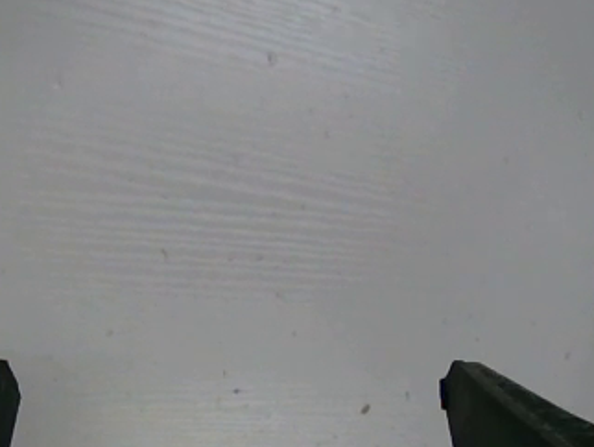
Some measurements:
point <412, 366> depth (from camera): 36.4 centimetres
additional distance point <362, 361> beyond point <460, 405>: 20.9 centimetres
point <427, 139> depth value: 35.0 centimetres
point <301, 71> depth value: 32.0 centimetres
distance point <427, 139> to point <495, 248>: 7.0 centimetres
